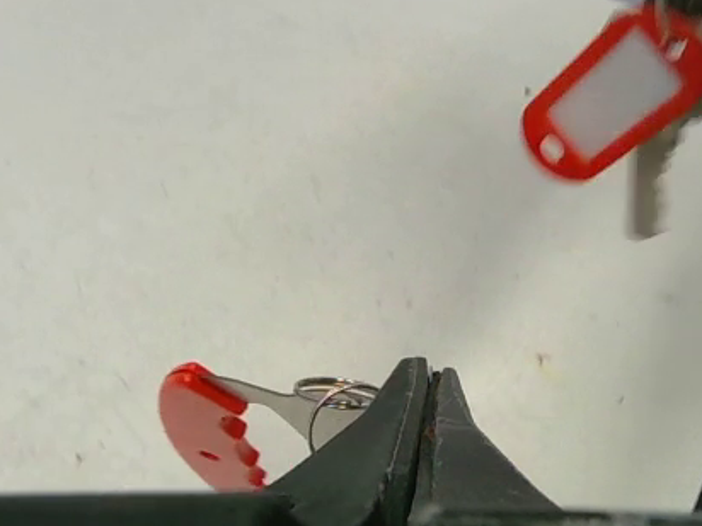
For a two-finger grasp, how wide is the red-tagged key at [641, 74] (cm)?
2.3 cm
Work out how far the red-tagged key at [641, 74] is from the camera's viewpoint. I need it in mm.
132 mm
